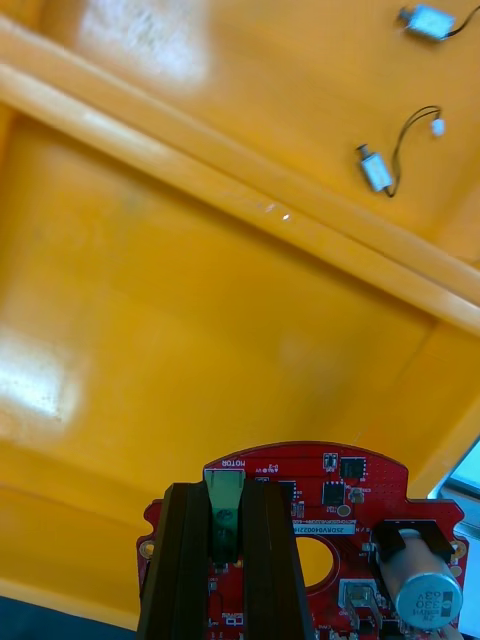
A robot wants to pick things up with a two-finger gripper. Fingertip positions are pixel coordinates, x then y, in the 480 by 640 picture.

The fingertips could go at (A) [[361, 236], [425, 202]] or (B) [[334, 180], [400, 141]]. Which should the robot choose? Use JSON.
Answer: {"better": "B", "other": "misses"}

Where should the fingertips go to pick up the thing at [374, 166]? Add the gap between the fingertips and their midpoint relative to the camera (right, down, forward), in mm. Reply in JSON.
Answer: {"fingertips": [[348, 187], [396, 156]], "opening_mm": 33, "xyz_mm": [87, -85, 240]}

